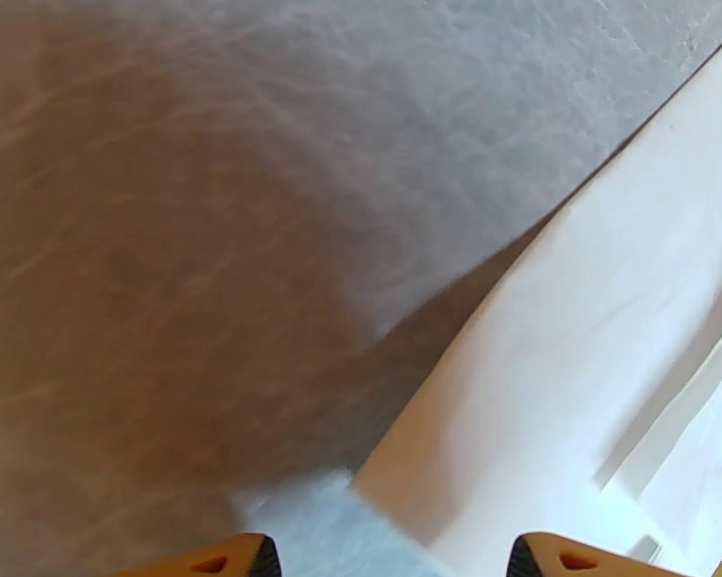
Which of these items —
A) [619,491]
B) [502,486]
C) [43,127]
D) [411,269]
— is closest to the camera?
[43,127]

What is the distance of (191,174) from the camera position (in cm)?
8.1

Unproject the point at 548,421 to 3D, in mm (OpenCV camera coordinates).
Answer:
(41, 29, 124)

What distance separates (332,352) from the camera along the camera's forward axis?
9.8cm

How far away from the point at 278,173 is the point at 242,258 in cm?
1.4

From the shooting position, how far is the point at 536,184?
4.17 inches

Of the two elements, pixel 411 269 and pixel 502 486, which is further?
pixel 502 486

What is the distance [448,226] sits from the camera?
0.10 m

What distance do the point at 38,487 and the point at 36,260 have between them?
0.125 feet

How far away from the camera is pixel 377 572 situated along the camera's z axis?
0.12 m

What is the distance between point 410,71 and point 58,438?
80 mm

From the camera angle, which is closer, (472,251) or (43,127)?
(43,127)

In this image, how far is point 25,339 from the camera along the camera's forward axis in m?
0.08

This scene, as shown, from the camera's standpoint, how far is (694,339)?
0.465ft

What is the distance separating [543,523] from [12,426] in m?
0.12

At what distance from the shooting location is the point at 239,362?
0.302 ft

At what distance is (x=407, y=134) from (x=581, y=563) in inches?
2.81

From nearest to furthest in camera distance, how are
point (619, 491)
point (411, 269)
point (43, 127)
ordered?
point (43, 127), point (411, 269), point (619, 491)

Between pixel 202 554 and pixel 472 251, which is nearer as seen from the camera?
pixel 202 554

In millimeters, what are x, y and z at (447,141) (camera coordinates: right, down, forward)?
(14, -24, 96)

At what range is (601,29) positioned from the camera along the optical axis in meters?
0.10

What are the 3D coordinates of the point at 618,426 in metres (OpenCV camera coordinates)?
(0.063, 0.035, 0.136)

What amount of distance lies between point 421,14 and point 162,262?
5.5 cm
